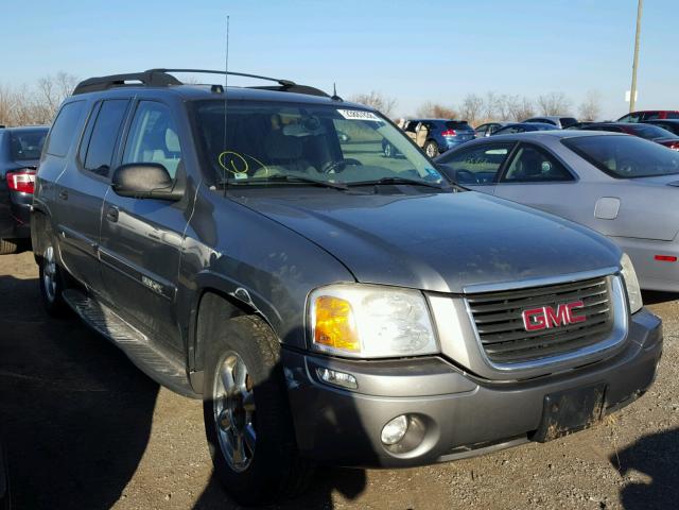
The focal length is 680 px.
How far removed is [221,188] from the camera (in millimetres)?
3328

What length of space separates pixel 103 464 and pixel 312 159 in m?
1.94

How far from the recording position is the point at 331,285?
2.51 metres

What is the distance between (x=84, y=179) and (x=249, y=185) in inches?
70.2

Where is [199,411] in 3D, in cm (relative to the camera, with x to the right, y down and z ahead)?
(-81, 91, 395)

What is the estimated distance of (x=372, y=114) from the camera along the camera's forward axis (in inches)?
182

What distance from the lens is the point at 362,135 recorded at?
14.3 feet

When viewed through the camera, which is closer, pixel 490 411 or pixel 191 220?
pixel 490 411

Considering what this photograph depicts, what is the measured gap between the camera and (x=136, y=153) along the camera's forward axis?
4.11 m

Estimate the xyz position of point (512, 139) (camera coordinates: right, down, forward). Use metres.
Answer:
(1.70, -1.13, 6.62)

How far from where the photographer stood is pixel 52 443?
3508 millimetres

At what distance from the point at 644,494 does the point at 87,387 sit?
10.6 ft

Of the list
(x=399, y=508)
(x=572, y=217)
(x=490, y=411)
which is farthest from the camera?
(x=572, y=217)

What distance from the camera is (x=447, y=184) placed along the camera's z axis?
4164 millimetres

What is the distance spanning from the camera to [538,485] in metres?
3.15

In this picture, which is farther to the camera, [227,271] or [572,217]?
[572,217]

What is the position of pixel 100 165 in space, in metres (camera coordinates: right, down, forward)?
(-1.59, -0.60, 4.50)

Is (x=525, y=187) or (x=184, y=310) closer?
(x=184, y=310)

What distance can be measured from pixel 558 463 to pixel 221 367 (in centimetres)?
173

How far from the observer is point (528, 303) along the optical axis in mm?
2645

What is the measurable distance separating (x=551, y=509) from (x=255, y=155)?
2.25 meters

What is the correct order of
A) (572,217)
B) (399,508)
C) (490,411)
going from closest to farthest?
(490,411), (399,508), (572,217)

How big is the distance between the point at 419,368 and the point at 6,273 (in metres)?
6.55
